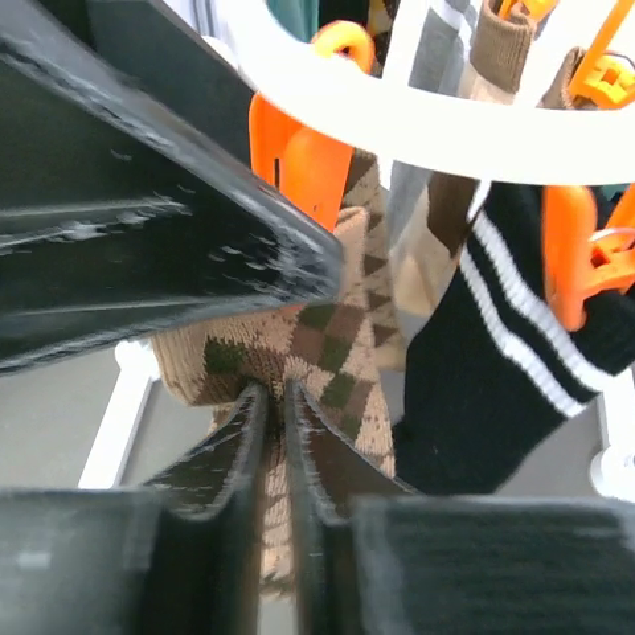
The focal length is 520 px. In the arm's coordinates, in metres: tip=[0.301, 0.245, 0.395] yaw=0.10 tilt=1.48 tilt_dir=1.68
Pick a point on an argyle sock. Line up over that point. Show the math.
Argyle sock: at (326, 331)
Going straight down, the gripper lands at: (278, 392)
Gap right in the picture ~ 0.014 m
Gap up in the picture ~ 0.018 m
Picture right, in the arm's axes = (cos(yaw), sin(yaw)) = (cos(0.10), sin(0.10)) = (0.995, 0.100)
Picture up, in the arm's axes = (-sin(yaw), cos(yaw)) = (-0.100, 0.995)
Move = gap right * picture right + gap up * picture up = 0.014 * (0.995, 0.100) + 0.018 * (-0.100, 0.995) = (0.012, 0.019) m
Goal = tip + move = (0.301, 0.245) + (0.012, 0.019) = (0.313, 0.264) m
Length of the move = sqrt(0.012**2 + 0.019**2) = 0.022 m
Lined up before moving (within 0.02 m)? 0.022 >= 0.02, so no
